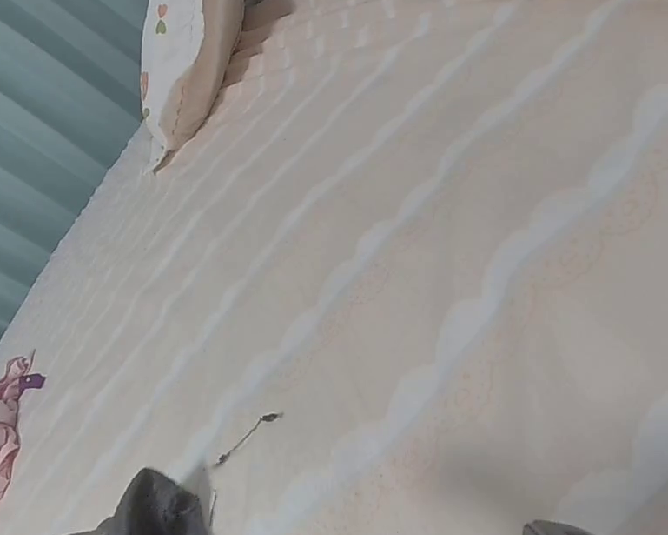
Need depth of the point at (50, 93) from the camera. Report lengths in millimetres. Number only. 1331
Need depth of the point at (589, 114) from the camera. Report lengths in millimetres. Number only. 172
Need depth of the point at (230, 19) from the camera. Report lengths in millimetres. Number only. 623
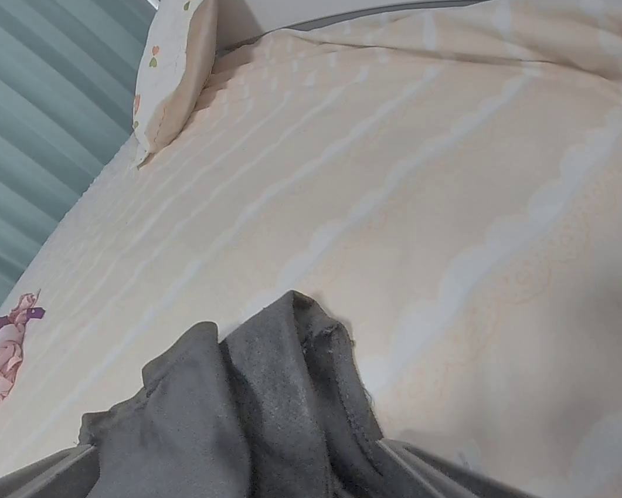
Need depth of the point at (95, 100) from the camera. Report lengths in millimetres. Number only. 1154
Need depth of the point at (191, 76) from the camera. Report lengths in millimetres. Number only. 515
Need depth of the point at (454, 264) from the camera. Report lengths in millimetres. Number only. 130
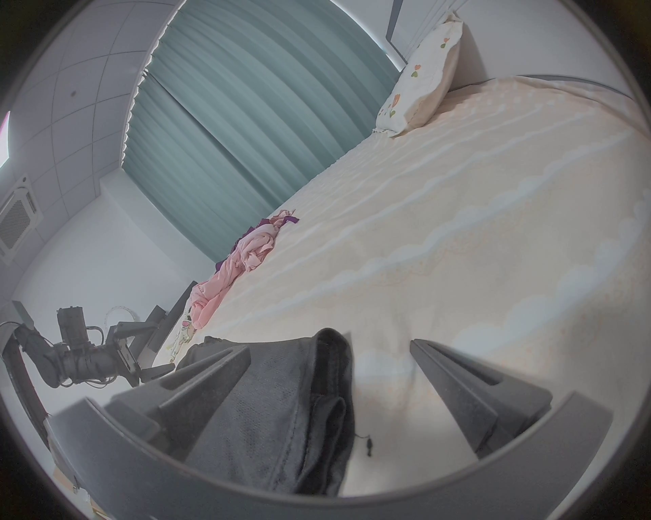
Need depth of the point at (359, 396) from the camera. Report lengths in millimetres. Number only. 75
Need depth of the point at (167, 214) from the camera. Report lengths in millimetres. Number only. 2136
Need depth of the point at (238, 164) from the camera. Report lengths in millimetres. Number only. 1498
